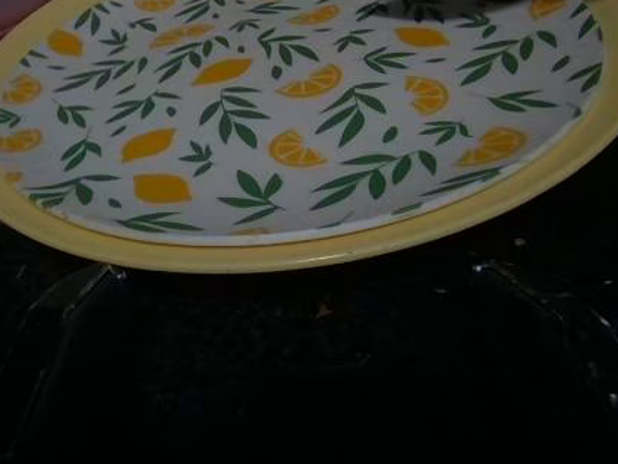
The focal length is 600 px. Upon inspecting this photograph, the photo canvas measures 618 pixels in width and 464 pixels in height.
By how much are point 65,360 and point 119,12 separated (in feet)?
0.630

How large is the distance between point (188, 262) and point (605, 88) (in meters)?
0.102

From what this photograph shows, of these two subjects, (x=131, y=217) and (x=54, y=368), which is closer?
(x=54, y=368)

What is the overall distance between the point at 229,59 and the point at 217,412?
12.6 cm

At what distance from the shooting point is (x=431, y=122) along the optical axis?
0.533 ft

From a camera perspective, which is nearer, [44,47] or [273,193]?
[273,193]

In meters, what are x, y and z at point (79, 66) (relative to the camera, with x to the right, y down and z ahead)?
(-0.082, -0.060, 0.206)

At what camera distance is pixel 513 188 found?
120 millimetres

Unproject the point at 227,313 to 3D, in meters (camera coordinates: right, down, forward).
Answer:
(-0.018, 0.018, 0.133)

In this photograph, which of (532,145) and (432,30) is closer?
(532,145)

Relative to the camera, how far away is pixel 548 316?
0.086 meters

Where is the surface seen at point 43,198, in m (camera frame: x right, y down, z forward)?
(-0.067, -0.008, 0.144)

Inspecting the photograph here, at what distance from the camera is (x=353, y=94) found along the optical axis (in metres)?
0.176

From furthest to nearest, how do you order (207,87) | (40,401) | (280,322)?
(207,87), (280,322), (40,401)

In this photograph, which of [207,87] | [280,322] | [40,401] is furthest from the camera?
[207,87]

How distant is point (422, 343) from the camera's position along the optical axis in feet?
0.407

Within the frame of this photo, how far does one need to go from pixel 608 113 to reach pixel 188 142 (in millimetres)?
106

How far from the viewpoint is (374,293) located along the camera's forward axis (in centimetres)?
13.3

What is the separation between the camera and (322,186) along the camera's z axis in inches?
5.93

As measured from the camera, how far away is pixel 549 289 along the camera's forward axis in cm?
9.1

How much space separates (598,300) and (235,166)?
92 millimetres

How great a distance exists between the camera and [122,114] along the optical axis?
0.185 metres

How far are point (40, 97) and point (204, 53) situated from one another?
0.191 ft
